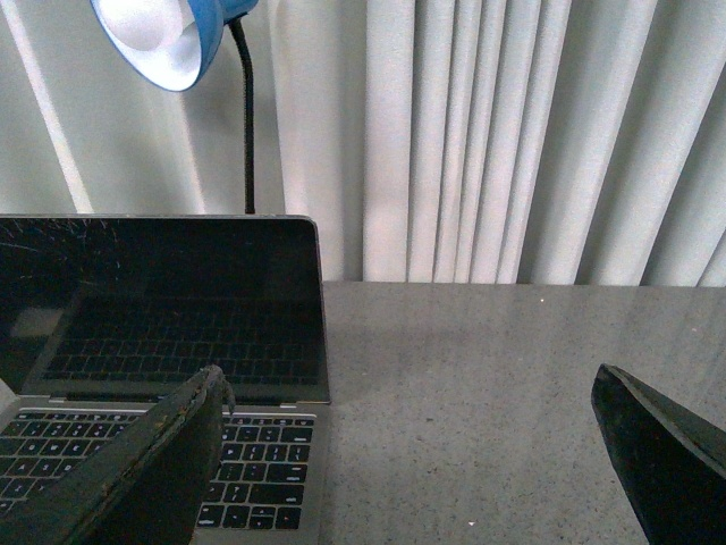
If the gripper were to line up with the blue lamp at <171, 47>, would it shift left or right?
Looks like left.

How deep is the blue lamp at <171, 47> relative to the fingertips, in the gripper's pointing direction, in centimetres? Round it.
32cm from the fingertips.

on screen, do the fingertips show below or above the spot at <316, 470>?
In the image, the fingertips are above the spot at <316, 470>.

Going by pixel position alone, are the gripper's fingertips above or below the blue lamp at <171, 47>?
The gripper's fingertips appear below the blue lamp at <171, 47> in the photo.

